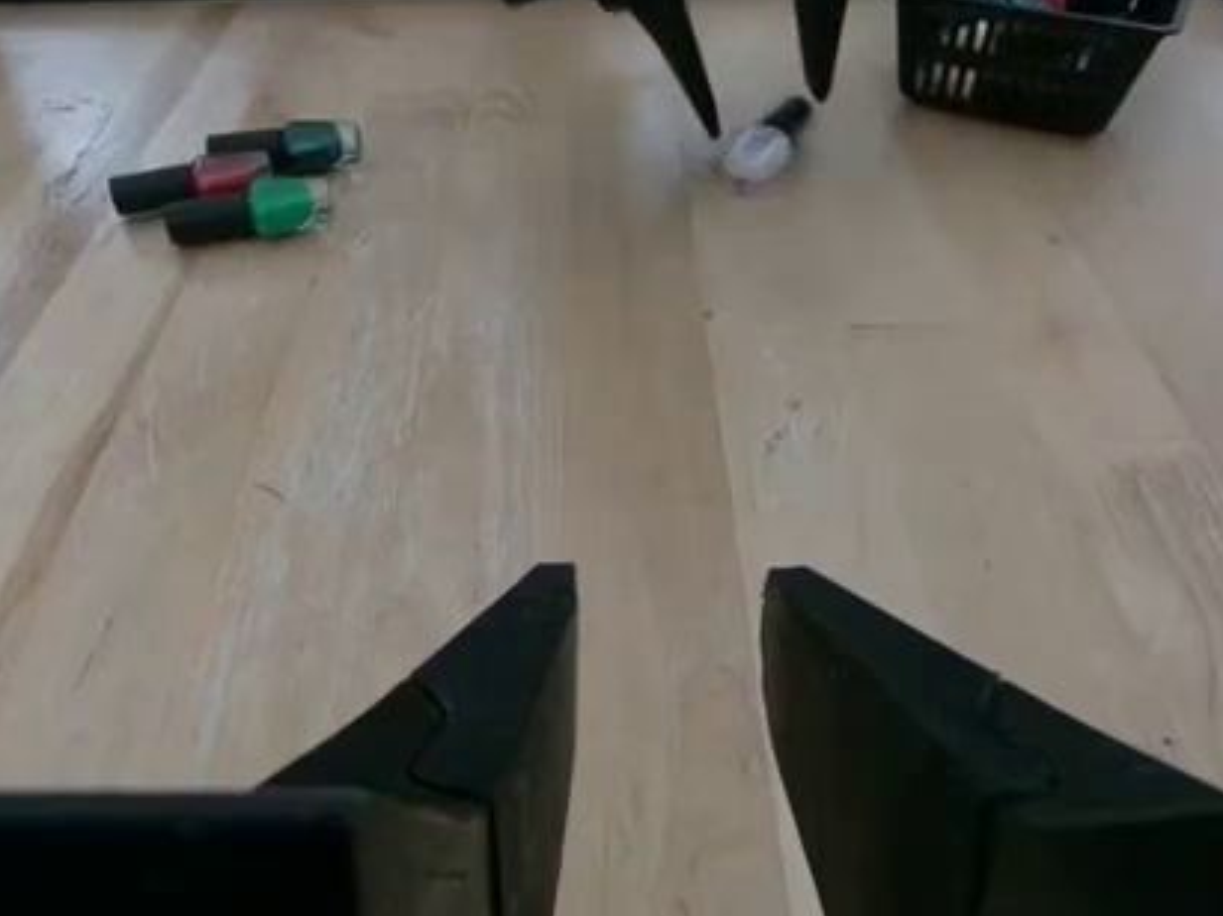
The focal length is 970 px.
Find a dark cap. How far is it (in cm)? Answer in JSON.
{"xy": [144, 191], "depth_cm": 37.4}
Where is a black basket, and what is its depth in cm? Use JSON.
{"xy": [1025, 66], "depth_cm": 39.1}
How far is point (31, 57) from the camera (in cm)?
49.6
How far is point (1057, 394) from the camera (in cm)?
29.5
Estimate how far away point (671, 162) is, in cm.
40.3
